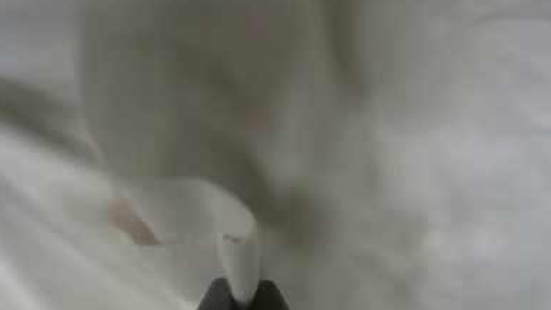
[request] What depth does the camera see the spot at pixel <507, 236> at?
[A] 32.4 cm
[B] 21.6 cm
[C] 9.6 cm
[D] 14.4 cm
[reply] [D]
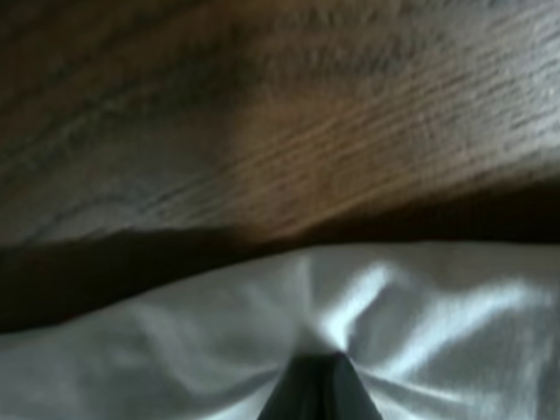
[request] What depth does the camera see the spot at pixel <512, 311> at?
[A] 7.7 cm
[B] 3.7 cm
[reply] [A]
